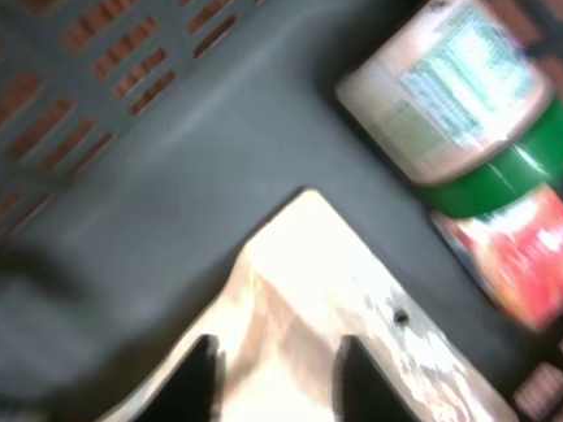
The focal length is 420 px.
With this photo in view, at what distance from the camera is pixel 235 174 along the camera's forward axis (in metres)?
0.211

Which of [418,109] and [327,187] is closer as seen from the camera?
[418,109]

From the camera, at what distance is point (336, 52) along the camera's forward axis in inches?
8.37

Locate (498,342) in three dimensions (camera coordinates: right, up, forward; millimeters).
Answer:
(122, -74, 239)

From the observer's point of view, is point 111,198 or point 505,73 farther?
point 111,198

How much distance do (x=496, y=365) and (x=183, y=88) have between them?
0.223 m

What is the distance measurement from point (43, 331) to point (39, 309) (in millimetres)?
11

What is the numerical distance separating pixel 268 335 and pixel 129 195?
99 mm

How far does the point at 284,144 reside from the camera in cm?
21.4

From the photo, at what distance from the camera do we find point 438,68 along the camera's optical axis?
0.530 ft

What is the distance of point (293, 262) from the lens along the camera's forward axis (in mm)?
219

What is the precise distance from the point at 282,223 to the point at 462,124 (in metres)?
0.095

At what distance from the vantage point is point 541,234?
210 millimetres

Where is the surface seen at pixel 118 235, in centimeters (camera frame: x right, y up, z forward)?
(-7.9, -1.2, 20.3)

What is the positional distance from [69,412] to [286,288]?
0.404ft

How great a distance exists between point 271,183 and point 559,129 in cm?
12.5

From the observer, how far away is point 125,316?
0.675ft

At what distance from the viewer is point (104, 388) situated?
8.11 inches

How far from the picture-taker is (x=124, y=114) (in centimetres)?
17.6

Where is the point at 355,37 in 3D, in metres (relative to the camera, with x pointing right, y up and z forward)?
(0.037, 0.088, 0.213)
